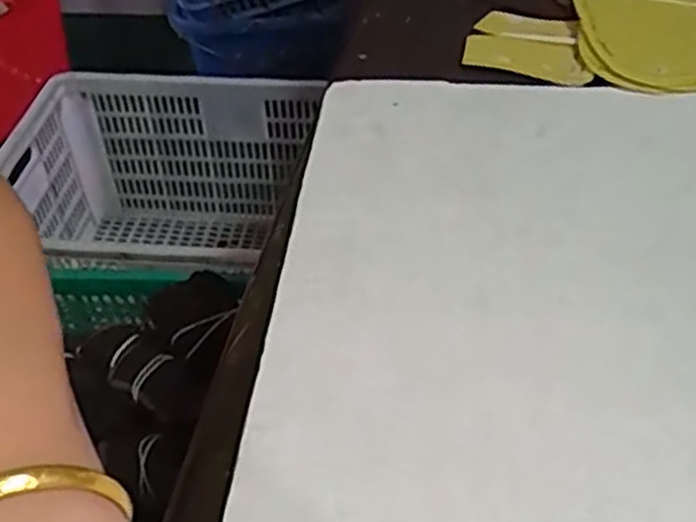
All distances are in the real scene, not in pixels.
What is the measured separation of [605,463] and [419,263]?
0.415 ft

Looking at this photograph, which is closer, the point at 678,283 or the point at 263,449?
the point at 263,449

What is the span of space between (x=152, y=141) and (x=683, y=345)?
4.139 feet

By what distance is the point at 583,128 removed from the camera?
45.0 centimetres

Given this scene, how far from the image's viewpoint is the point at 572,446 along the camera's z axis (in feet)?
1.006

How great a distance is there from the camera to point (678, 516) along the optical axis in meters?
0.284

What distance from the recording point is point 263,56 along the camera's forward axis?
1.586 metres

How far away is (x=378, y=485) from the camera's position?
29.5 cm

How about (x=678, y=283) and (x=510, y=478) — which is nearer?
(x=510, y=478)

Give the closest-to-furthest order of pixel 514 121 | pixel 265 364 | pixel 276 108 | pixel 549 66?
pixel 265 364 < pixel 514 121 < pixel 549 66 < pixel 276 108

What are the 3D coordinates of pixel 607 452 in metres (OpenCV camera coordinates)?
(0.099, 0.073, 0.304)

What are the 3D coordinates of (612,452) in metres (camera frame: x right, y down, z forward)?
(0.101, 0.073, 0.304)

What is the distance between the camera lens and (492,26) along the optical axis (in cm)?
53.4

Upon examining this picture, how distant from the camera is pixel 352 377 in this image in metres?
0.332

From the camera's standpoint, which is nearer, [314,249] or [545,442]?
[545,442]

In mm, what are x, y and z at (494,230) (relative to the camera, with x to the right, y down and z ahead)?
(71, -15, 390)

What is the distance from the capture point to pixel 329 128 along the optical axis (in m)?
0.458

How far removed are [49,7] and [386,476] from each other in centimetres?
174.5

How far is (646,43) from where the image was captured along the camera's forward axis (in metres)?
0.595

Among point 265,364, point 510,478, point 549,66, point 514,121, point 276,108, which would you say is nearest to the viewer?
point 510,478

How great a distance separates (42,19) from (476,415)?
1738mm

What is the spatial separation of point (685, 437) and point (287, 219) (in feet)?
0.686

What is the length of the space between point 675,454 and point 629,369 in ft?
0.135
